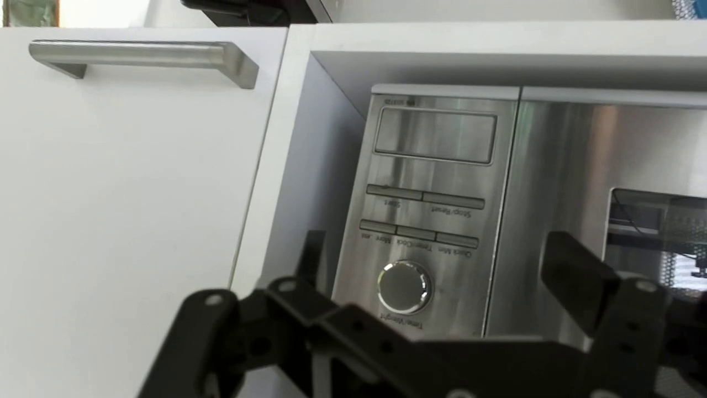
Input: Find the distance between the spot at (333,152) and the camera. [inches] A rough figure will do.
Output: Roughly 13 inches.
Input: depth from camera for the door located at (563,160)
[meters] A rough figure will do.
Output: About 0.21 meters from the camera.
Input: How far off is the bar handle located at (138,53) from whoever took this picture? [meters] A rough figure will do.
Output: 0.26 meters.
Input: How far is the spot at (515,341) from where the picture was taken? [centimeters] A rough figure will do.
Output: It's roughly 10 centimeters from the lens.
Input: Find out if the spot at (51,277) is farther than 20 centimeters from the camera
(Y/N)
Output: Y
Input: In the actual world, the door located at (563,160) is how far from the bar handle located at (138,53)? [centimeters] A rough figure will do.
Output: I'd say 27 centimeters.
